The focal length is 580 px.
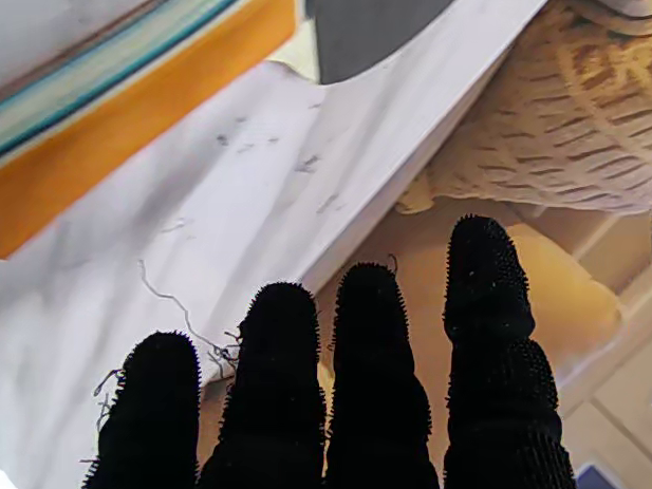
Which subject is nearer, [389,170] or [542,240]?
[389,170]

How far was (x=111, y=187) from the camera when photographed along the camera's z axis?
0.18m

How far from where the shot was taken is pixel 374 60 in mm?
235

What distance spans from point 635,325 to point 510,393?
38.7cm

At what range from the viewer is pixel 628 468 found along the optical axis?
0.43 m

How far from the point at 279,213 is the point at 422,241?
238 millimetres

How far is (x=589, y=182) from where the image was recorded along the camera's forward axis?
445mm

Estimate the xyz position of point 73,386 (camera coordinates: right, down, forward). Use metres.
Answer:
(-0.109, 0.062, 0.264)

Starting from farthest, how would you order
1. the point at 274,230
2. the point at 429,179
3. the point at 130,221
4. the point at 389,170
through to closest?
the point at 429,179
the point at 389,170
the point at 274,230
the point at 130,221

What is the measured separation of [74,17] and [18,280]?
88 mm

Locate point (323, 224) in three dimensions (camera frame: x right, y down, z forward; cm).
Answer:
(0.0, -1.3, 36.7)

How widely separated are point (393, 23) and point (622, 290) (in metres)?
0.32

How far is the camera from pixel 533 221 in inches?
18.30

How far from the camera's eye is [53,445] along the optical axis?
296mm

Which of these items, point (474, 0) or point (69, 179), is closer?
point (69, 179)

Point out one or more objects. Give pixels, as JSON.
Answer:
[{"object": "handle", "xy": [108, 115]}]

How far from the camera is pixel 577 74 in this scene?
0.45 metres

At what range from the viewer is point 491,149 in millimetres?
478
